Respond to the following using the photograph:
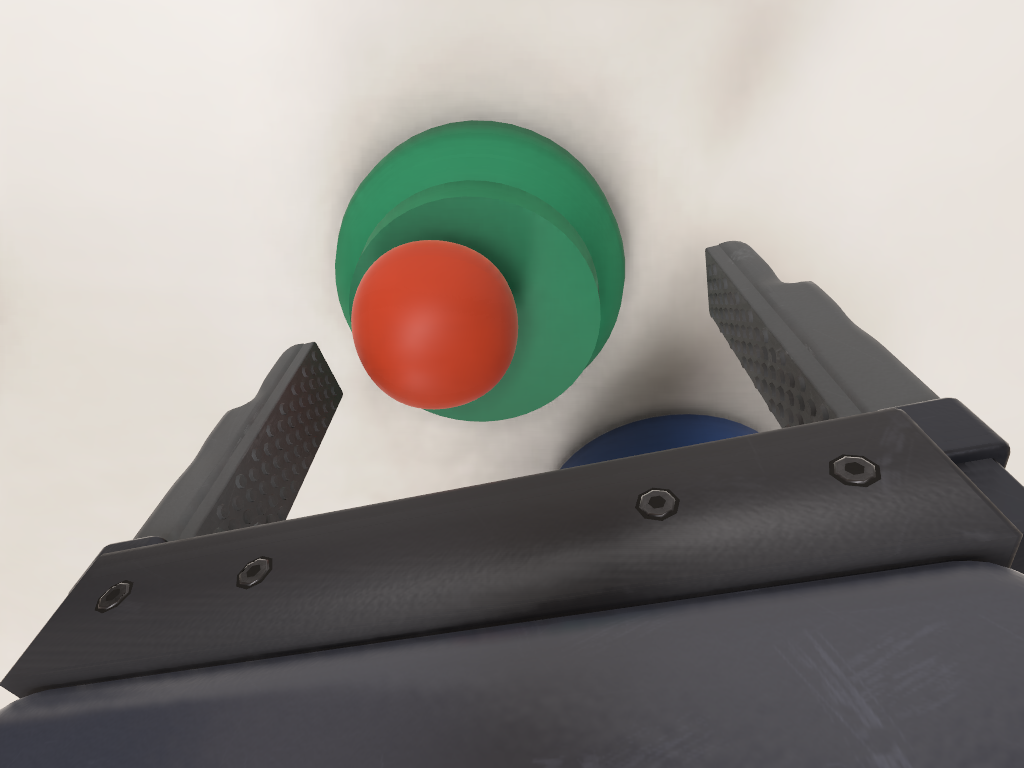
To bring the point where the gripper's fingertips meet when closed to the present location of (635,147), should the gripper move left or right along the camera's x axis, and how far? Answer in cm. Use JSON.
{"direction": "right", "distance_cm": 4.1}

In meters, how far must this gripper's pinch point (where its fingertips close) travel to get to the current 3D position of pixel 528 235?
0.026

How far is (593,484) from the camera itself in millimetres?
66

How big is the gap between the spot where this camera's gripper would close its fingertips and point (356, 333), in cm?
4.4

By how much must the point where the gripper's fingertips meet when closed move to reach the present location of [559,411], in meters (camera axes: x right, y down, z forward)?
(0.022, 0.028, 0.081)

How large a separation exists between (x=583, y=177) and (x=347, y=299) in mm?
85

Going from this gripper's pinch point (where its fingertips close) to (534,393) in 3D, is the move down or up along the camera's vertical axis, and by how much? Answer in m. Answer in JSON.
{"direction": "down", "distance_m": 0.019}

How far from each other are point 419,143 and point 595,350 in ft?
0.288

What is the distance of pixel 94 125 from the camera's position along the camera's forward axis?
174 mm

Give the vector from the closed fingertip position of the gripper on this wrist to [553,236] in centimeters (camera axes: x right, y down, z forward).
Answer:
(1.3, -2.4, -0.6)

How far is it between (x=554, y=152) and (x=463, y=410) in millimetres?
86

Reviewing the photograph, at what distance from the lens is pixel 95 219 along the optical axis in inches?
7.54

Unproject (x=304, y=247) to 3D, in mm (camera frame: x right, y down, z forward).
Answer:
(-75, -49, 196)

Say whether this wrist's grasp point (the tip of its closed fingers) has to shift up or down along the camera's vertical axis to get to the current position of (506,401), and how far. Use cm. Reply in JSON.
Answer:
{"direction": "down", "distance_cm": 2.2}

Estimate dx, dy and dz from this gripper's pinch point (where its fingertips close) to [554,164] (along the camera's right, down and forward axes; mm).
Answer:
(14, -48, 3)

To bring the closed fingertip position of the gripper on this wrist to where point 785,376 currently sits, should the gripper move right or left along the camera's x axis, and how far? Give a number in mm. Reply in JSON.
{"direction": "right", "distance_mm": 51}

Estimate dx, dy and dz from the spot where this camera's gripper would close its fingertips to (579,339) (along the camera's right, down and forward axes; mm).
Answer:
(22, 3, 13)

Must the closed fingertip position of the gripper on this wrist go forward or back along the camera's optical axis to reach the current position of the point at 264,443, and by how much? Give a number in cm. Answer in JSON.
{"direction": "back", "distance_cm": 3.0}

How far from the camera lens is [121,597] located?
0.232 feet

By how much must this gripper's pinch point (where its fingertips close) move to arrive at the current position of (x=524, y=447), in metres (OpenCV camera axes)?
(0.007, 0.045, 0.093)
